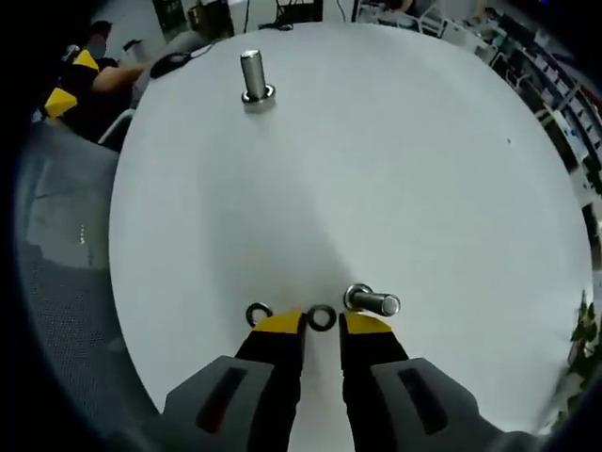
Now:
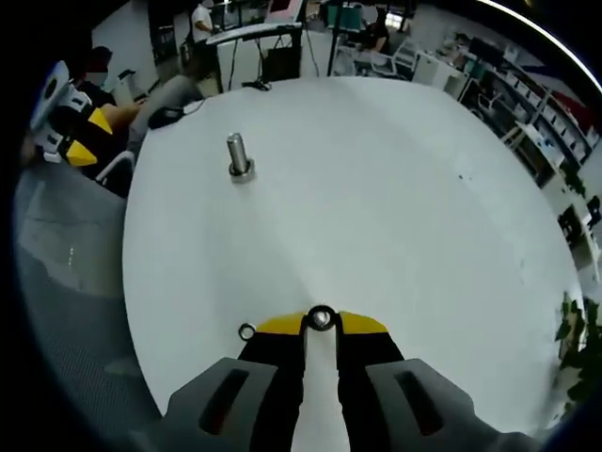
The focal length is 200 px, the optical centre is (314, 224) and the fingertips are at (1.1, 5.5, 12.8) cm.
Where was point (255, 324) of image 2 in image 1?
[268, 305]
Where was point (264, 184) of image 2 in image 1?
[285, 114]
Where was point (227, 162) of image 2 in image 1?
[240, 92]
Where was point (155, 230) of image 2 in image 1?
[148, 179]
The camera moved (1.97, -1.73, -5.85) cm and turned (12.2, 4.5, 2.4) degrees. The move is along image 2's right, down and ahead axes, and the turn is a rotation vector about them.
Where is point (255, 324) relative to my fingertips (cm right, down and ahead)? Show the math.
In image 1: (268, 305)
Lens distortion: too large to triangulate
Depth ≈ 16.8 cm
Right of the camera ≈ -5.7 cm
Down from the camera ≈ 9.6 cm
From the fingertips = (right, down, depth) − fingertips = (-5.7, 9.6, 16.8) − (1.1, 5.5, 12.8) = (-6.8, 4.1, 4.0) cm
Is that point where the fingertips would close? no
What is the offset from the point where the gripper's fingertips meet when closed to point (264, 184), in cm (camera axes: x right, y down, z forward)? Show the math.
In image 1: (285, 114)
Lens distortion: too large to triangulate
Depth ≈ 25.3 cm
Right of the camera ≈ -6.6 cm
Down from the camera ≈ -5.3 cm
From the fingertips = (right, down, depth) − fingertips = (-6.6, -5.3, 25.3) − (1.1, 5.5, 12.8) = (-7.7, -10.8, 12.5) cm
Is that point where the fingertips would close? no
